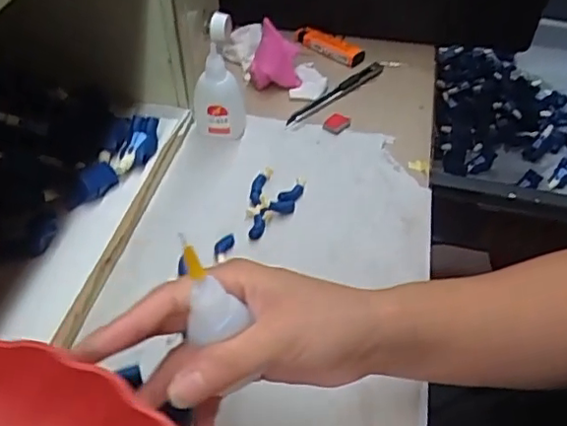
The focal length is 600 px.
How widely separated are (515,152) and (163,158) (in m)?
0.575

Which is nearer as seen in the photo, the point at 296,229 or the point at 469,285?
the point at 469,285

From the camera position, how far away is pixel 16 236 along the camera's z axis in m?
0.421

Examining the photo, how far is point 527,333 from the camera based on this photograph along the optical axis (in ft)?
1.057

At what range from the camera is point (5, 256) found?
0.414 metres

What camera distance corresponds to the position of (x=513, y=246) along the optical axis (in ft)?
2.457

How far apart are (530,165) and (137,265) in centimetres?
63.0

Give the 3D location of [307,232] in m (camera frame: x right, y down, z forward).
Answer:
(0.019, 0.015, 0.459)

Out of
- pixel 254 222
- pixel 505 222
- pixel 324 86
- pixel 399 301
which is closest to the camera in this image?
pixel 399 301

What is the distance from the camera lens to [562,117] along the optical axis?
2.982 ft

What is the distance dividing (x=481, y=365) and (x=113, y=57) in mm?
424

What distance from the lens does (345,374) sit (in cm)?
29.2

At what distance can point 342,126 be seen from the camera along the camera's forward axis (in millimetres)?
538

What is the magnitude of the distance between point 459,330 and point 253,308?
10.7cm

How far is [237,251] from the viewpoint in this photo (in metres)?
0.451

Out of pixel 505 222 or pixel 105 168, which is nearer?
pixel 105 168

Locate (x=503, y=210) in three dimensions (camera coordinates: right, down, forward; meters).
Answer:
(0.256, -0.003, 0.694)

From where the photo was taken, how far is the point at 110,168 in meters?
0.473

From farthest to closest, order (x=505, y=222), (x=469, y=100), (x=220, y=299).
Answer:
(x=469, y=100) > (x=505, y=222) > (x=220, y=299)

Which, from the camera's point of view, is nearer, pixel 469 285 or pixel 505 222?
pixel 469 285

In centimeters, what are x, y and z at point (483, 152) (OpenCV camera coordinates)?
(29.0, -8.8, 86.2)

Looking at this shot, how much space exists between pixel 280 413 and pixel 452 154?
591 mm

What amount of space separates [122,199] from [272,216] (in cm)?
11.6
